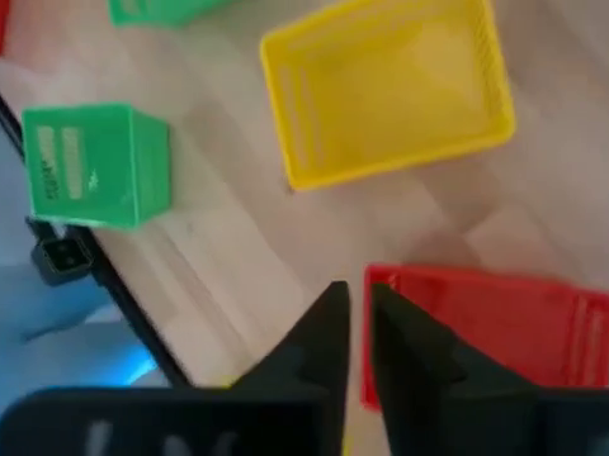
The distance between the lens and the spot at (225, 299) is 17.3 in.
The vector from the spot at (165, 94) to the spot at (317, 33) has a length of 7.9 in.
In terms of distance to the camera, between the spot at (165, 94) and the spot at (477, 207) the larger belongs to the spot at (165, 94).
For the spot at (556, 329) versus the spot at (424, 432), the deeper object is the spot at (556, 329).
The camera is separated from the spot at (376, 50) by 12.4 in.
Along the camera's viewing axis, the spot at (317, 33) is 11.5 in out.
